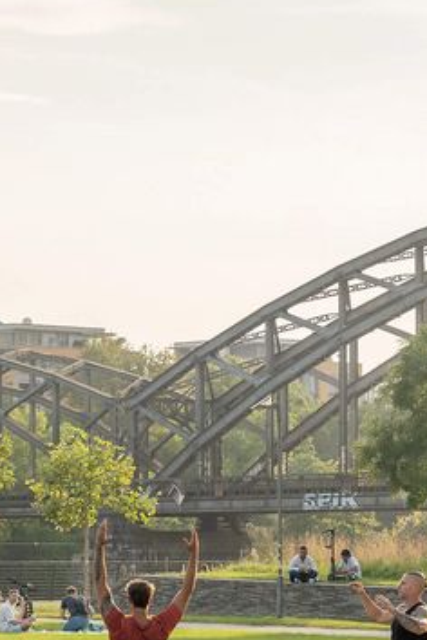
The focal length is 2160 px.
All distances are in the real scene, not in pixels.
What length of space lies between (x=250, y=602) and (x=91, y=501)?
893cm

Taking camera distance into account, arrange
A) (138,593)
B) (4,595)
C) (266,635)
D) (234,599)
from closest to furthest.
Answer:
(138,593)
(266,635)
(234,599)
(4,595)

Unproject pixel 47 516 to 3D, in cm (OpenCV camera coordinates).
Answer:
(-509, 604, 6660)

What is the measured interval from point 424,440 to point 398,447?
1037mm

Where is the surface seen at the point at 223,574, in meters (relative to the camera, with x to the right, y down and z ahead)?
(0.31, 7.81, 66.41)

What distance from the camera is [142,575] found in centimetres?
7011

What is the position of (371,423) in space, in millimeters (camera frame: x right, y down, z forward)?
(4707, 3094, 64304)

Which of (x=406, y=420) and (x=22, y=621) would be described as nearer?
(x=22, y=621)

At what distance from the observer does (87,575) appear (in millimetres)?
64693

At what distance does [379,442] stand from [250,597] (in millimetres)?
7554

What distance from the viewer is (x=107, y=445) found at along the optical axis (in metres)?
67.4

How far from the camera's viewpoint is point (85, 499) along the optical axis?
65471 mm

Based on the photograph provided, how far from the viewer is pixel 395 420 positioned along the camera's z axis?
213 ft

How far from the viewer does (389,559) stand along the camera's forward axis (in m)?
62.4

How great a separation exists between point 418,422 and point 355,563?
8.79 meters

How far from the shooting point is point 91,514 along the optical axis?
65.3m

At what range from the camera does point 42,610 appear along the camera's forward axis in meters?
64.3

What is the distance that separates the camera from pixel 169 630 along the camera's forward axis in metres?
17.9

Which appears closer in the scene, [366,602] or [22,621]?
[366,602]

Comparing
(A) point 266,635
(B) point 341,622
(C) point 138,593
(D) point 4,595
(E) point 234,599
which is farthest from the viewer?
(D) point 4,595

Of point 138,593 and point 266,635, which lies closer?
point 138,593

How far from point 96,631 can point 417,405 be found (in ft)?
64.2

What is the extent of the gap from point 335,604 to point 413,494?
10.2 metres
